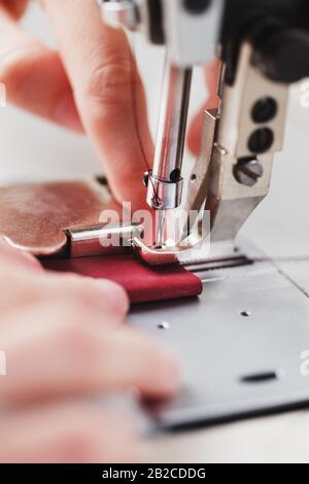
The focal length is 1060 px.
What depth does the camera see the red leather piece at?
~320 millimeters.

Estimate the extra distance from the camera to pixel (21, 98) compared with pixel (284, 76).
~140 millimeters.

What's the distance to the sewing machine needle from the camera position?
~322 millimeters.

